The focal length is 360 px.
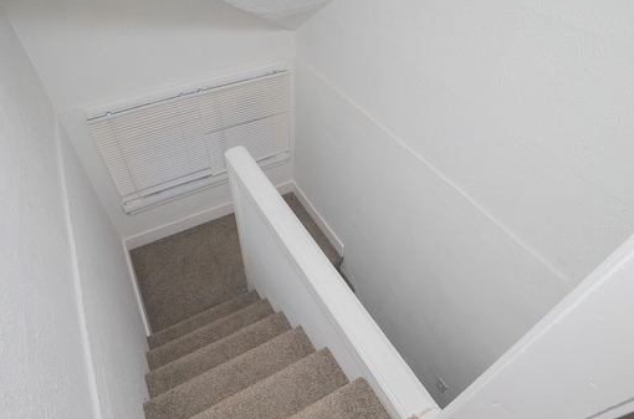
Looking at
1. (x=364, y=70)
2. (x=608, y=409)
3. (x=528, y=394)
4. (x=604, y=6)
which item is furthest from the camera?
(x=364, y=70)

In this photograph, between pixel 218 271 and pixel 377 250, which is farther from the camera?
pixel 218 271

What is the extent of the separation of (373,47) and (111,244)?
5.97 feet

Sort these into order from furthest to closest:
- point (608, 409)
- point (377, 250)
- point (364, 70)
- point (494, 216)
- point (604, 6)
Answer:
point (377, 250) > point (364, 70) > point (494, 216) > point (604, 6) > point (608, 409)

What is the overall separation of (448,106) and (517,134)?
28cm

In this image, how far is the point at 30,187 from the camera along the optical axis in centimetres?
89

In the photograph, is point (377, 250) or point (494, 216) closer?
point (494, 216)

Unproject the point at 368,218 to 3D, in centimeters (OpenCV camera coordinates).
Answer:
(30, 5, 214)

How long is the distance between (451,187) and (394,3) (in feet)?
2.46

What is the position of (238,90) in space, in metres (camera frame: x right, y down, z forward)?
(-0.52, -0.77, 2.28)

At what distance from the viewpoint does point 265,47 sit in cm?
222

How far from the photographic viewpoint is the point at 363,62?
5.64ft

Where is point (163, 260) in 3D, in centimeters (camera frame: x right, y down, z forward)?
(-122, 40, 274)

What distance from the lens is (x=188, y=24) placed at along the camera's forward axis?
188cm

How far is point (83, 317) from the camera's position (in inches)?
36.7

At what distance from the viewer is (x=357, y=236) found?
2.36 metres

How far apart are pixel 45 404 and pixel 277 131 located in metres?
2.29

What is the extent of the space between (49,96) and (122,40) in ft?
1.52

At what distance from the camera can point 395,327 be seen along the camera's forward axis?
2146mm

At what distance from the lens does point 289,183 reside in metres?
3.14

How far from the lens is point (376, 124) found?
5.80 ft

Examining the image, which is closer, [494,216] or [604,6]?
[604,6]

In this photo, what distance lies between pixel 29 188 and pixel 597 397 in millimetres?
1203
